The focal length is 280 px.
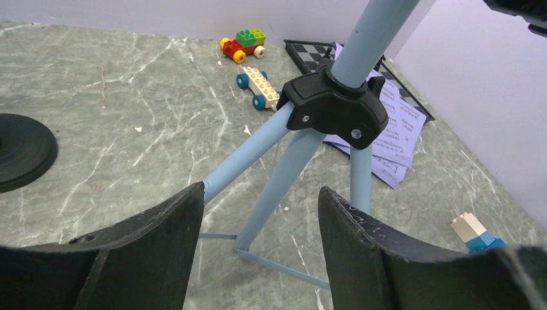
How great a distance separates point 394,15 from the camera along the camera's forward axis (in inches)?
4.86

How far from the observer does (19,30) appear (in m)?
0.475

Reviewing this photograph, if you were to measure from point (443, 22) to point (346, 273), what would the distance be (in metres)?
0.937

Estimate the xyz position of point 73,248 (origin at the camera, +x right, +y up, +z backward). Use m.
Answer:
(-0.045, -0.021, -0.061)

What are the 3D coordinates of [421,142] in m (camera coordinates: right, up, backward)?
(0.360, 0.035, -0.671)

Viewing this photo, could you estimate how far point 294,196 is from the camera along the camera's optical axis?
448mm

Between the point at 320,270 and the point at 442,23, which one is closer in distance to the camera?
the point at 320,270

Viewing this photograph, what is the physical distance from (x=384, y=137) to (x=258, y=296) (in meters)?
0.419

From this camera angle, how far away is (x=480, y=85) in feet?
2.365

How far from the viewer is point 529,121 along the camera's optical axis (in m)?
0.640

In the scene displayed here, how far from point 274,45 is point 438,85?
1.652 feet

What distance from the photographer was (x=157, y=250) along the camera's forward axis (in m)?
0.089

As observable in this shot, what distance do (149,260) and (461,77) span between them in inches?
35.95

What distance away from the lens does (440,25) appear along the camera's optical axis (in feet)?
2.612

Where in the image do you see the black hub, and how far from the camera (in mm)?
[335, 107], 151 mm

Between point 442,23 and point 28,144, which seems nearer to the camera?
point 28,144

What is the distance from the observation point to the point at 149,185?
14.94 inches

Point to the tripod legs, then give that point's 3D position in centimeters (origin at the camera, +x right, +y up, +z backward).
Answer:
(277,180), at (0.4, -1.9, -22.4)

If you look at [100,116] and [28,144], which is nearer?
[28,144]
